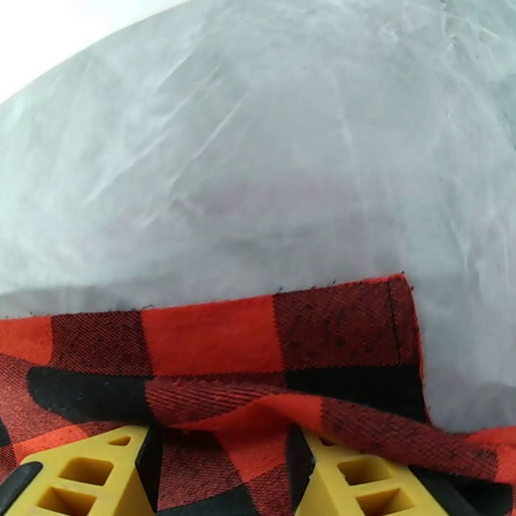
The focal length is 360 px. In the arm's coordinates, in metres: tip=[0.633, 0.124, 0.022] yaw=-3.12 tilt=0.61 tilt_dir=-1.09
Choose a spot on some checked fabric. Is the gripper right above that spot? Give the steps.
Checked fabric: pixel (227, 375)
Going straight down, the gripper lands at: (232, 436)
Gap right in the picture ≈ -0.003 m
Gap up in the picture ≈ 0.017 m
Picture right, in the arm's axes = (cos(yaw), sin(yaw)) = (cos(-3.12), sin(-3.12)) = (-1.000, -0.022)
Picture up, in the arm's axes = (-sin(yaw), cos(yaw)) = (0.022, -1.000)
Move = gap right · picture right + gap up · picture up = -0.003 · (-1.000, -0.022) + 0.017 · (0.022, -1.000) = (0.003, -0.017) m
Goal = tip + move = (0.633, 0.124) + (0.003, -0.017) = (0.636, 0.107) m
Length of the move = √(0.003² + (-0.017)²) = 0.017 m
Lined up (within 0.02 m)? 0.017 < 0.02, so yes
